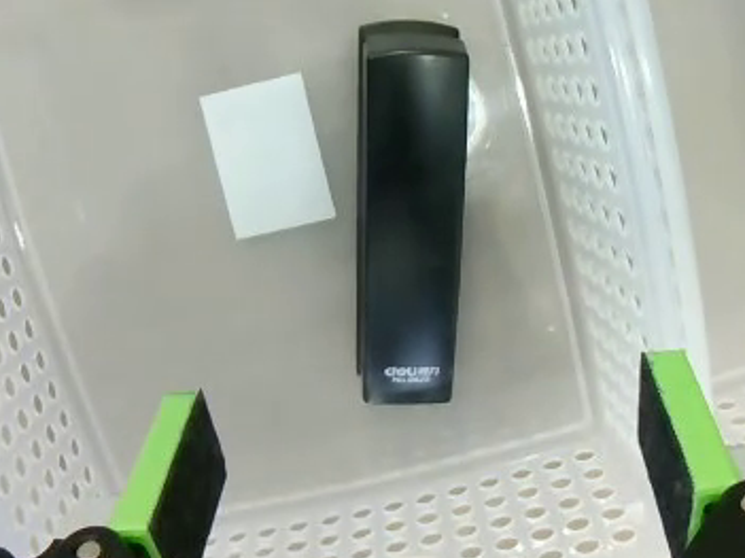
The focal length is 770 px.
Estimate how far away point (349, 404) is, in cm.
26.9
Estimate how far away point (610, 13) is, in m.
0.18
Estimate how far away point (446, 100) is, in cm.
20.7
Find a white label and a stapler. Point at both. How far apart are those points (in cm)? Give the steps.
White label: pixel (266, 155), depth ~ 25.6 cm
Stapler: pixel (412, 217), depth ~ 21.5 cm
Offset across the image ~ 5.0 cm
Depth offset = 25.6 - 21.5 = 4.1 cm
Distance = sqrt(offset across the image**2 + depth offset**2) = sqrt(5.0**2 + 4.1**2) = 6.5 cm
